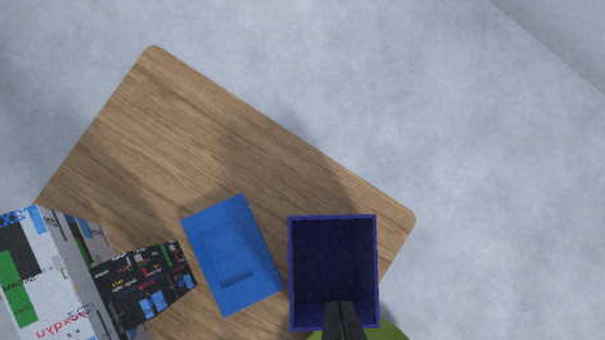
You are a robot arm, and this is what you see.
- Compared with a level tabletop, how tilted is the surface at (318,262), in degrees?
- roughly 0°
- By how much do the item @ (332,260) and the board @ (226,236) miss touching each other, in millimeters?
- roughly 6 mm
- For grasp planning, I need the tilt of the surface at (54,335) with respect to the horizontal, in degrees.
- roughly 21°
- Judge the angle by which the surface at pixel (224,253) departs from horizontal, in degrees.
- roughly 0°
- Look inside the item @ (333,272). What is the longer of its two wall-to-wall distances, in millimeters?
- roughly 107 mm
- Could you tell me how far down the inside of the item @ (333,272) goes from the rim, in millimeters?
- roughly 70 mm
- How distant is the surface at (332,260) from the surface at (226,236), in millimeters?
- roughly 137 mm
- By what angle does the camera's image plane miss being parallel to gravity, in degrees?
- roughly 81°
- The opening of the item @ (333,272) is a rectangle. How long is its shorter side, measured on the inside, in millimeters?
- roughly 83 mm
